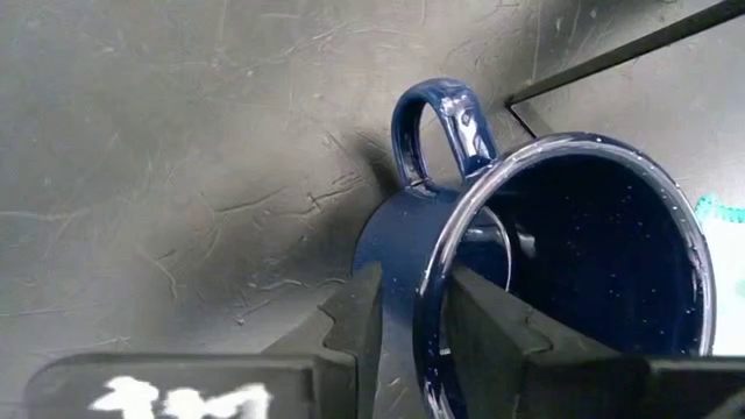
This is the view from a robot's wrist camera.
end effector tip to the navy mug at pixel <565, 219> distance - 0.078 metres
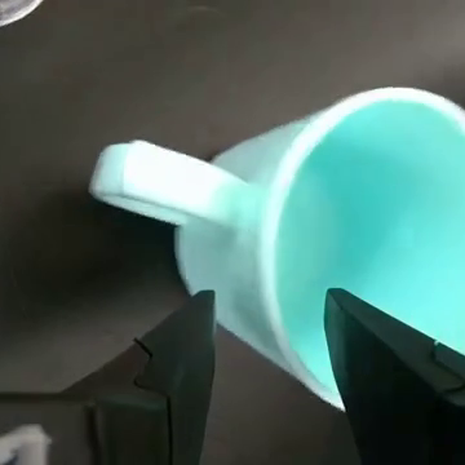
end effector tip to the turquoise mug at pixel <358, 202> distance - 0.081 metres
